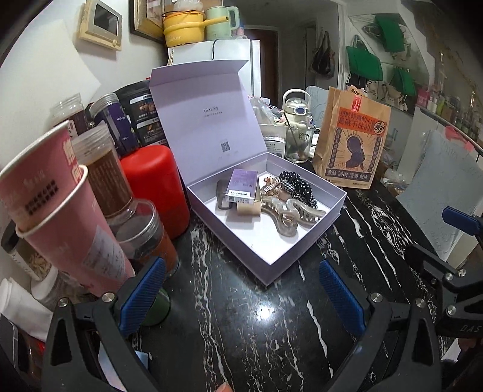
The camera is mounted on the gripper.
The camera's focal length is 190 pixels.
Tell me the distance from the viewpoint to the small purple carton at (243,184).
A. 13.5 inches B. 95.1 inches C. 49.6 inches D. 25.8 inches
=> A
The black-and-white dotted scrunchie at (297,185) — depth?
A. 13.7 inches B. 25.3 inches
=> A
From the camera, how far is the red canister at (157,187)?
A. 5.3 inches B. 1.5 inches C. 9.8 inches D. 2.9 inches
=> C
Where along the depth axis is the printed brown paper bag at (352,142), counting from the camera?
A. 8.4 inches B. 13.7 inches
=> B
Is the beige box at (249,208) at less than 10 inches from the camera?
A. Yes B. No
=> B
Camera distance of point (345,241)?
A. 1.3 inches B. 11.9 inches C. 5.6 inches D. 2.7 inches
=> B
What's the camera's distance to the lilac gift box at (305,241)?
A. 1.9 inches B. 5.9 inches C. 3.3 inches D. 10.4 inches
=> D
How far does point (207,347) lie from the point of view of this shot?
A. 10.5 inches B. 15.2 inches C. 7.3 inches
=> C
